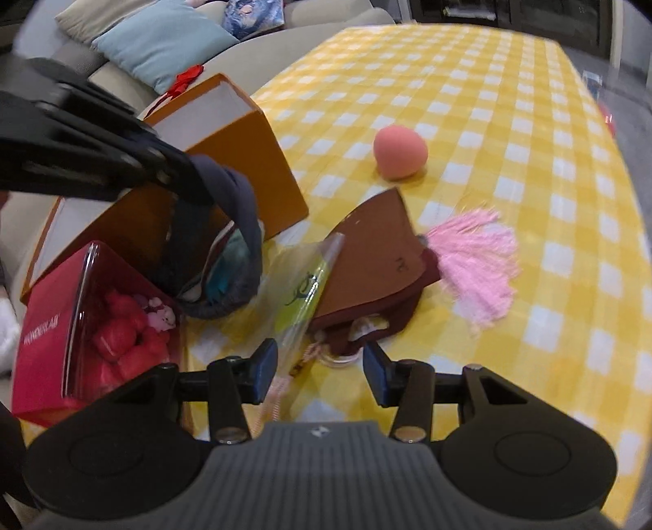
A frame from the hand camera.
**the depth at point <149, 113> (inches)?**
The depth is 27 in.

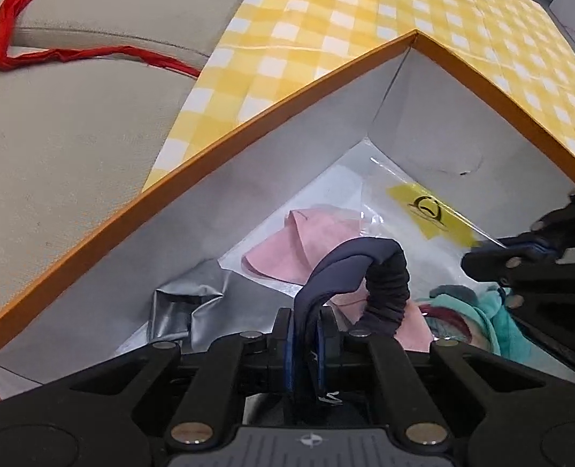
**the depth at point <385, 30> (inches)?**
The depth is 17 in.

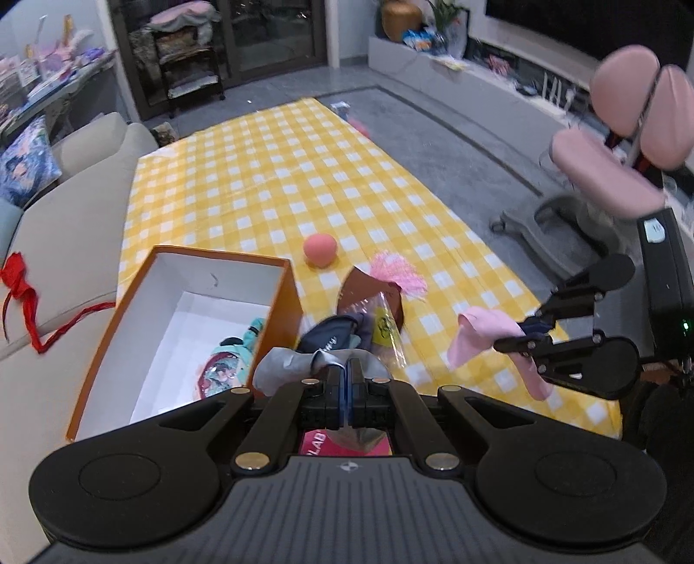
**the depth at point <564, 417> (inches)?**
The depth is 14 in.

